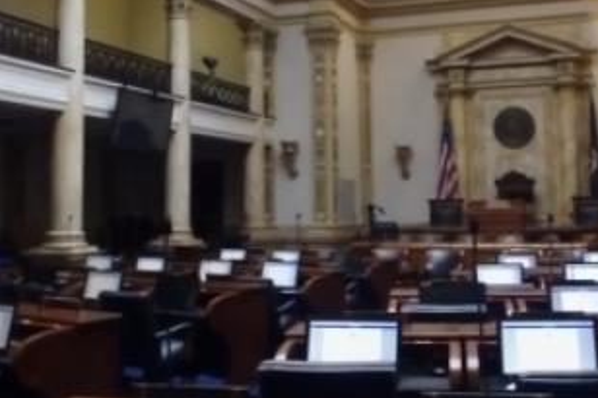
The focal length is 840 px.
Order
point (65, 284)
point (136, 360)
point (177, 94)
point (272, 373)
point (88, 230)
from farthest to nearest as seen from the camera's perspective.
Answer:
point (88, 230)
point (177, 94)
point (65, 284)
point (136, 360)
point (272, 373)

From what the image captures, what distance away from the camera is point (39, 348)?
16.3 feet

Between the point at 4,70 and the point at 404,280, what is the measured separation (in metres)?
5.34

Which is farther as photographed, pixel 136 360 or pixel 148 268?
pixel 148 268

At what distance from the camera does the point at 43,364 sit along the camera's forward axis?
5005 mm

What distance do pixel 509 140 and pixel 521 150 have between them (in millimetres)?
313

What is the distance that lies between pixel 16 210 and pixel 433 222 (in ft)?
25.6

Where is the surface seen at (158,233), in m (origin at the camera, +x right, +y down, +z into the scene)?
(-2.58, 0.63, 15.47)

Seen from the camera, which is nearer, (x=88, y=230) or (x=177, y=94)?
(x=177, y=94)

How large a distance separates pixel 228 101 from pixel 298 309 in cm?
809

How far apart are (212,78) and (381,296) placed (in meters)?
6.97

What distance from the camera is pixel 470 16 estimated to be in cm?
1825

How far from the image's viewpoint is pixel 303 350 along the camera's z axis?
4639 millimetres

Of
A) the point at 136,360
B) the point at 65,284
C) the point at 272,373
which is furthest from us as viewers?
the point at 65,284

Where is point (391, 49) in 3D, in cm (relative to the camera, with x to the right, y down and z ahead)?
(207, -337, 1890)

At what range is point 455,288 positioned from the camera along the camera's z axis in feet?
20.7

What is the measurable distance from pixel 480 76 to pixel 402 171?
2.64 meters

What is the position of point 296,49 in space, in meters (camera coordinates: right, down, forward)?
(-0.06, -3.06, 17.10)

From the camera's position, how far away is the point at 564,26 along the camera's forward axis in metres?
17.7

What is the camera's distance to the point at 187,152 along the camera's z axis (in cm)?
1345

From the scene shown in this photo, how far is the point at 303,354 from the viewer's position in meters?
4.58

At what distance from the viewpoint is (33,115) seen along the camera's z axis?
1169cm
